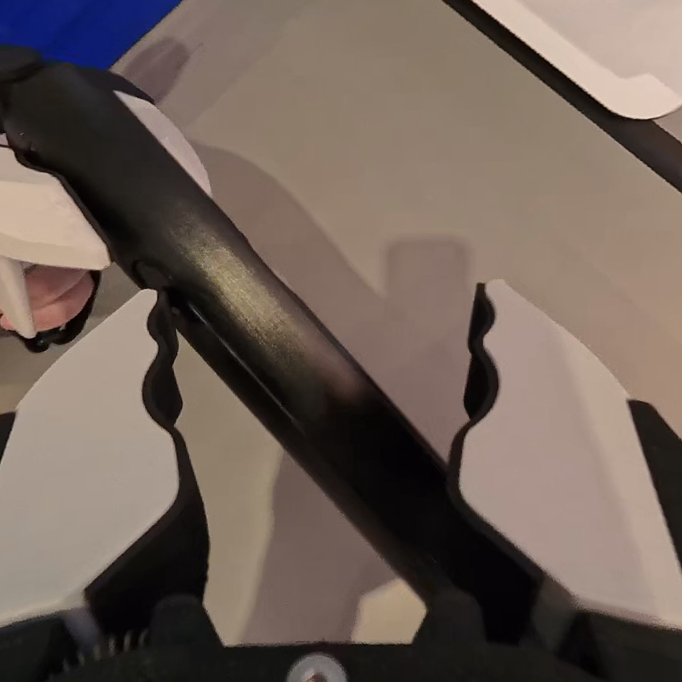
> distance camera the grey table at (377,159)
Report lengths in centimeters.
33.9
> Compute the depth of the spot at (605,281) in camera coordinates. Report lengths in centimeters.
31.5
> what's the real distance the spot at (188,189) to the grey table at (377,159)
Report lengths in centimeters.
23.5
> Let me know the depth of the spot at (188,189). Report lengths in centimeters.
12.7
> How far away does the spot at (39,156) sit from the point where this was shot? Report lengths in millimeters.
129
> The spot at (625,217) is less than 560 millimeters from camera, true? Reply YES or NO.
YES
